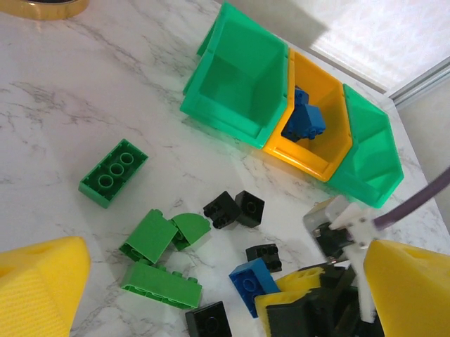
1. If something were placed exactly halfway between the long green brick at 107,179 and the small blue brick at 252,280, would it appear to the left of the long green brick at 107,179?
No.
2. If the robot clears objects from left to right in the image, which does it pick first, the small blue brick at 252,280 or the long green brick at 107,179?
The long green brick.
